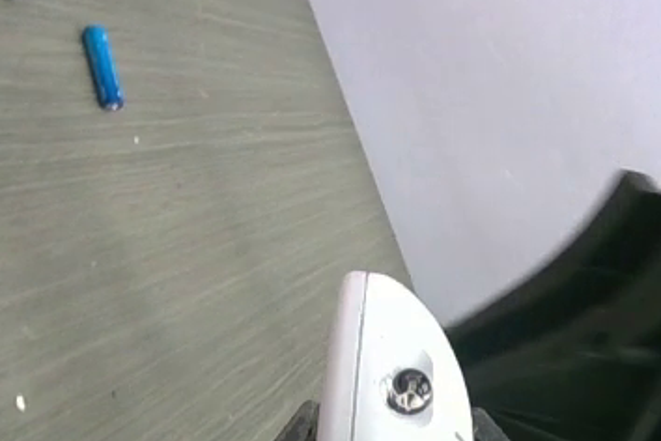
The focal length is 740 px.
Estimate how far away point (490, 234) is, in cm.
76.3
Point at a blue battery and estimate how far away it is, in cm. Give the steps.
Position in the image: (109, 94)
Opposite edges: (92, 25), (113, 108)
Apparent size = √((113 - 92)² + (108 - 25)²) = 86 px
Real size ≈ 4.5 cm
Depth = focal length × real size / apparent size = 740 × 4.5 / 86 = 38.7 cm
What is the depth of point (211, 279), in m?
0.418
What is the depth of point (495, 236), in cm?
76.2
